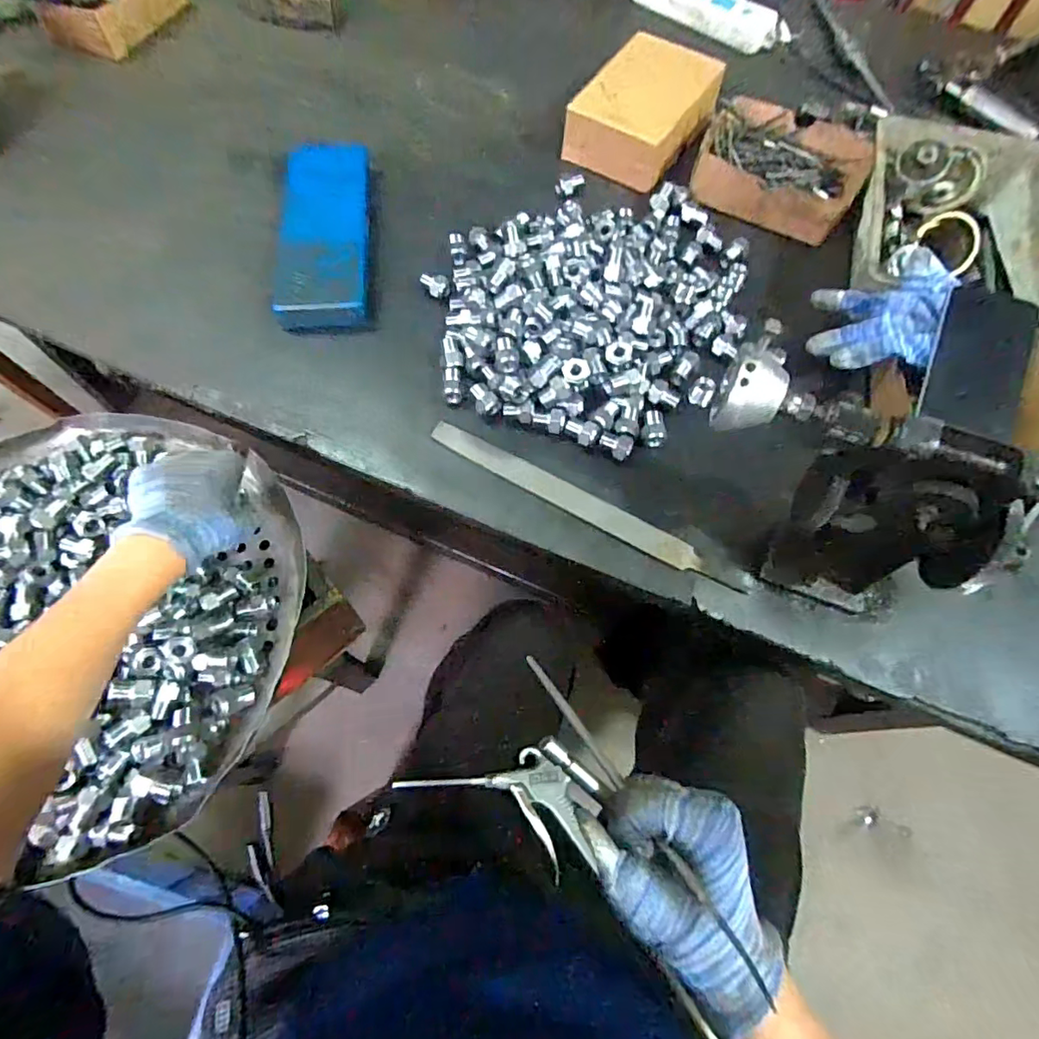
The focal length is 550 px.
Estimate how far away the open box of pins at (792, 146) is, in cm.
61.4
